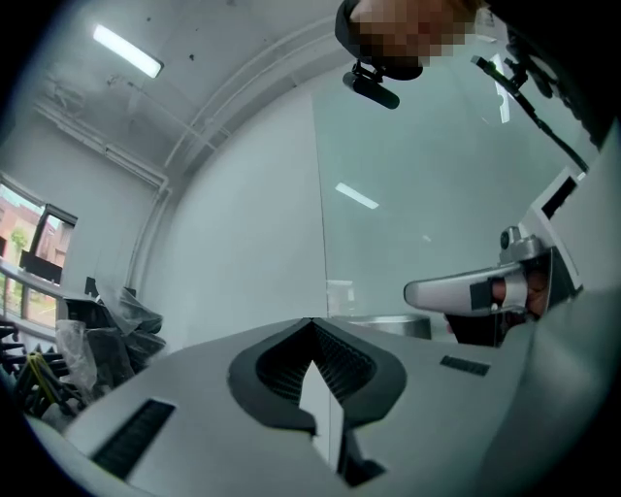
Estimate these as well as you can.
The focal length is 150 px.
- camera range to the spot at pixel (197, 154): 2.01 m
